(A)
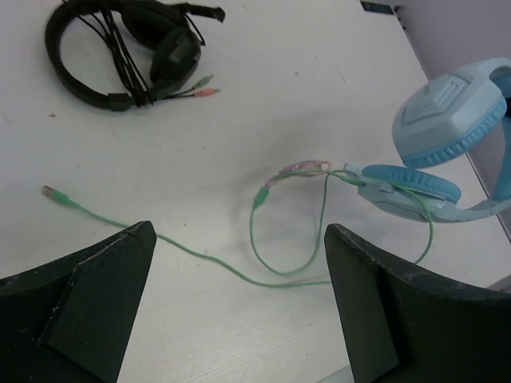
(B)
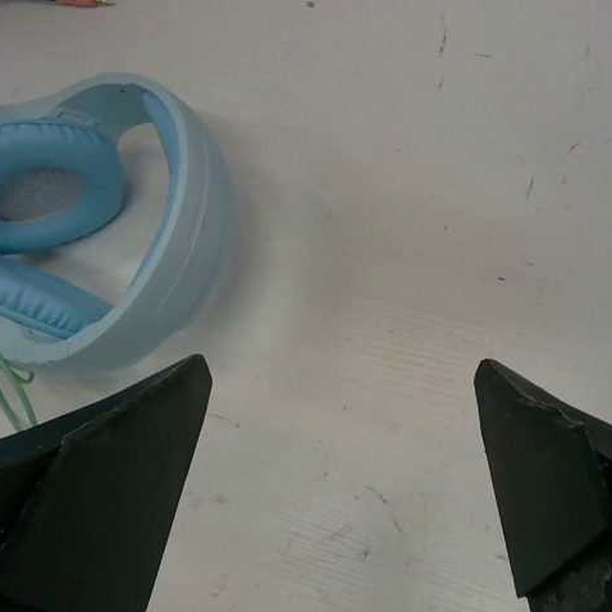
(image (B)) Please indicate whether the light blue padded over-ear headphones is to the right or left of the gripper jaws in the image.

left

